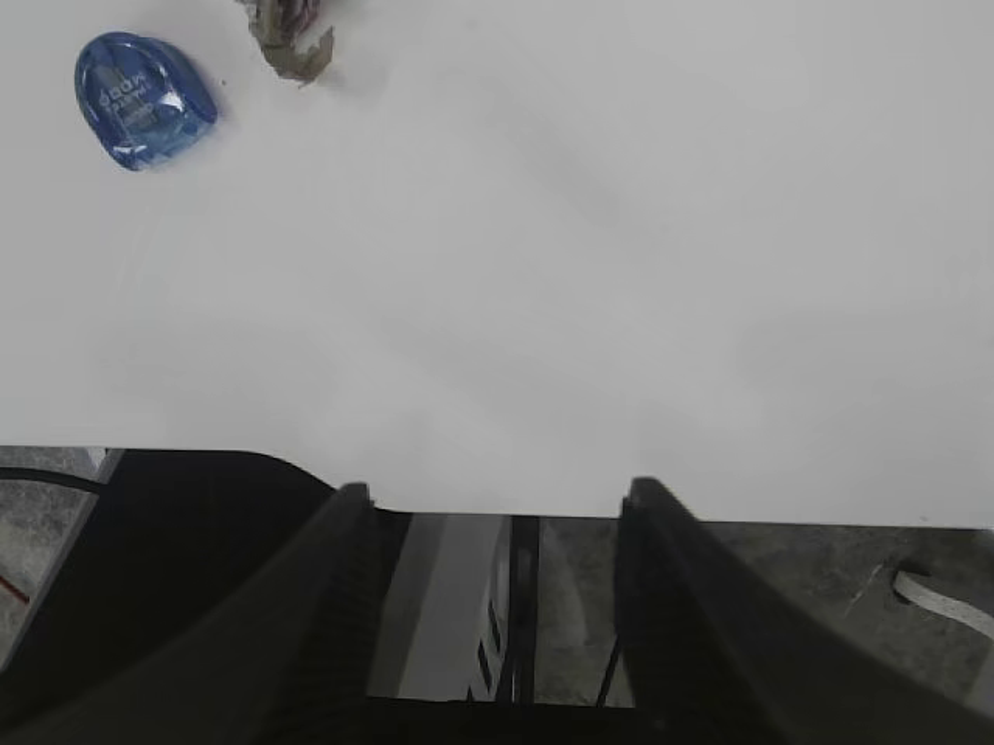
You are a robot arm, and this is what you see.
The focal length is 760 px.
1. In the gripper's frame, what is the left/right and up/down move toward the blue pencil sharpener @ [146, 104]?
10.8 cm left, 4.1 cm up
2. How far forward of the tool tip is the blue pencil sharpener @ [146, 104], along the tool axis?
16.0 cm
